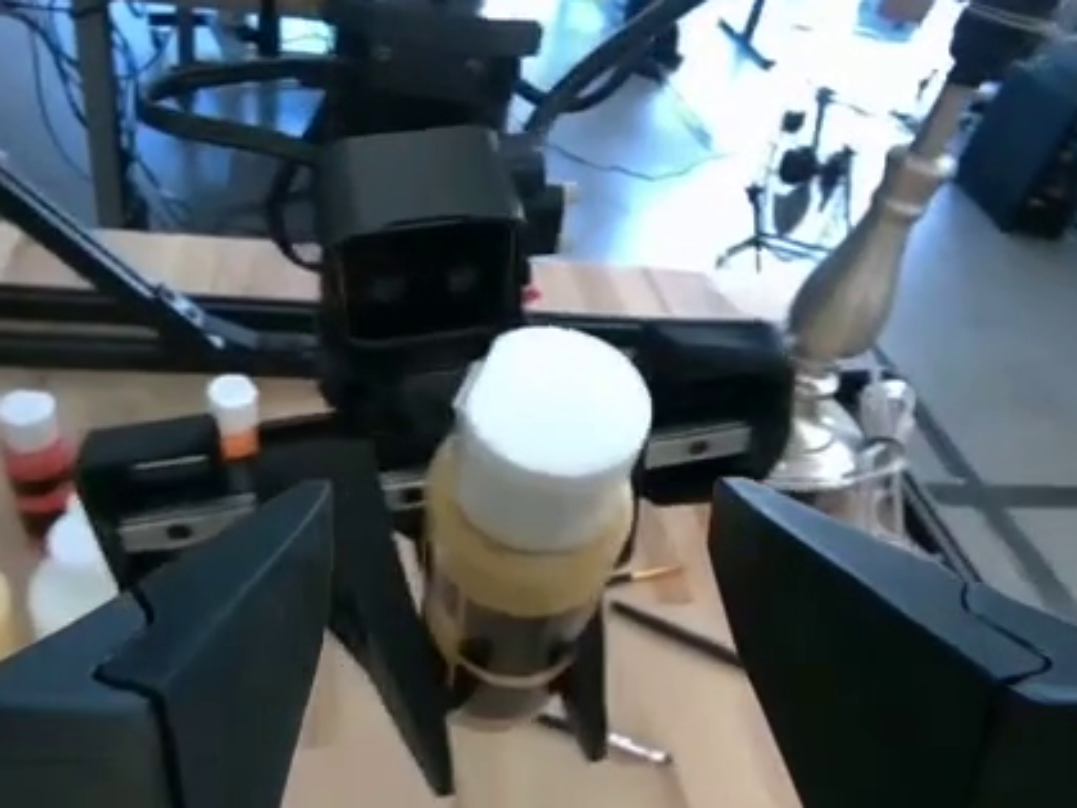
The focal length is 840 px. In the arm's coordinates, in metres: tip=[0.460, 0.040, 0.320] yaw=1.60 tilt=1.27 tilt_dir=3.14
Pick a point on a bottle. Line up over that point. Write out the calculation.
Bottle: at (529, 504)
Where the gripper would land: (543, 521)
Gap right in the picture ≈ -0.001 m
Gap up in the picture ≈ 0.004 m
Picture right, in the arm's axes = (cos(yaw), sin(yaw)) = (cos(1.60), sin(1.60)) = (-0.029, 1.000)
Picture up, in the arm's axes = (-sin(yaw), cos(yaw)) = (-1.000, -0.029)
Move = gap right × picture right + gap up × picture up = -0.001 × (-0.029, 1.000) + 0.004 × (-1.000, -0.029) = (-0.004, -0.001) m
Target = tip + move = (0.460, 0.040) + (-0.004, -0.001) = (0.456, 0.039) m
Length of the move = √((-0.004)² + (-0.001)²) = 0.004 m
Lined up before moving (within 0.02 m)? 0.004 < 0.02, so yes
